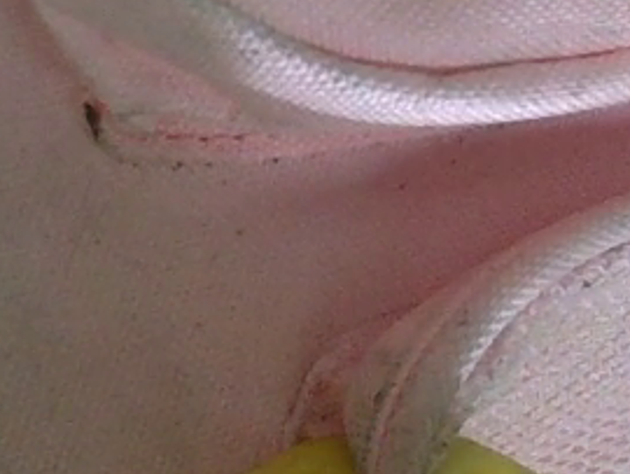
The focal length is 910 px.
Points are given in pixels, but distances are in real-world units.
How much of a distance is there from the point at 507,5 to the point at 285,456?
0.061 metres

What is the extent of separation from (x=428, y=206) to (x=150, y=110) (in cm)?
3.5

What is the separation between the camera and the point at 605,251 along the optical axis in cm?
9.8

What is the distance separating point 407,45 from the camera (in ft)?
0.346

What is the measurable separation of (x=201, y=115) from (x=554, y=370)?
0.047m

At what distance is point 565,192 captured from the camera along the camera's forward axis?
4.63 inches

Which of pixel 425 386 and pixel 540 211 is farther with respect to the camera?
pixel 540 211

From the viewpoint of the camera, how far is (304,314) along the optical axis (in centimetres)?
10.3

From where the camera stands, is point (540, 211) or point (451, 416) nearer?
point (451, 416)

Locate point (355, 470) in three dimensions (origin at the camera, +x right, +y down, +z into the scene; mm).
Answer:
(4, 21, 85)

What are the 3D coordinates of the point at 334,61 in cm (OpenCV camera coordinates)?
(0.2, -2.0, 10.1)

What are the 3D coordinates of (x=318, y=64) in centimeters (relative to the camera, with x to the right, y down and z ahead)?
(0.0, -1.9, 10.1)

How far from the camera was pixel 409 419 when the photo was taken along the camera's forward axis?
8.5 centimetres

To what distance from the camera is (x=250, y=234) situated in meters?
0.104

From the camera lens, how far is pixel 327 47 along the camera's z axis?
10.2 cm

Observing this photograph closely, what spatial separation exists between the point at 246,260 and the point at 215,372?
1.3 centimetres

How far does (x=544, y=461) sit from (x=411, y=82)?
4.4 cm

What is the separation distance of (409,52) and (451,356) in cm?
3.8

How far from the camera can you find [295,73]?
0.100 metres

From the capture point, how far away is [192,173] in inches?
4.11
